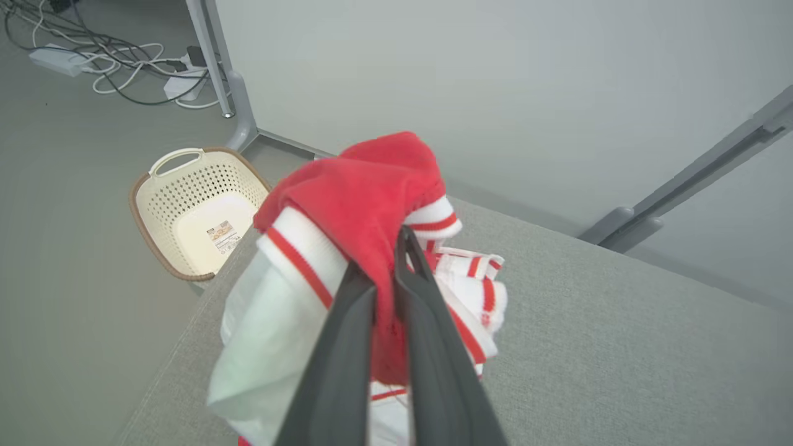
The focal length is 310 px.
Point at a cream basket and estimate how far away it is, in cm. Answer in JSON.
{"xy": [211, 179], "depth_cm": 74.6}
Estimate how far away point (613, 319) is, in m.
0.36
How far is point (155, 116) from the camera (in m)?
0.97
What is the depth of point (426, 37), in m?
0.53
